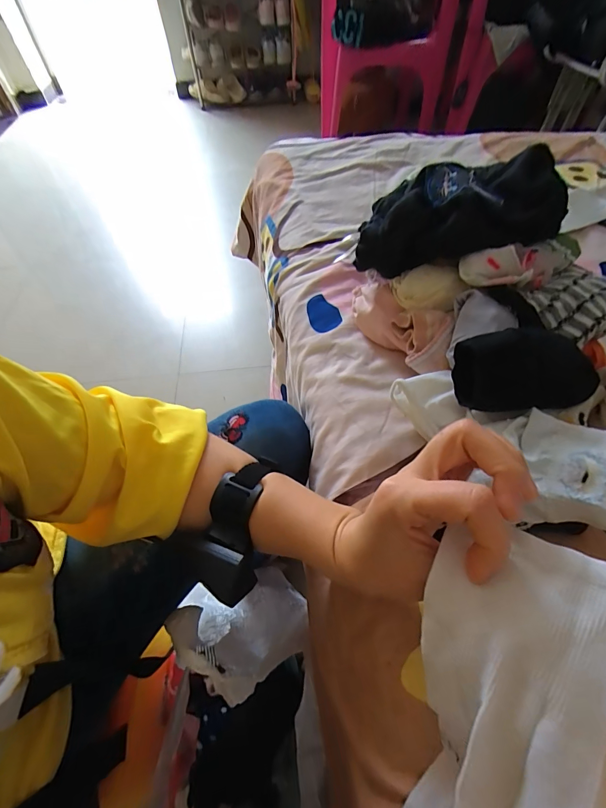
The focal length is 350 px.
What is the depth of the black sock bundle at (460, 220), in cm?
34.7
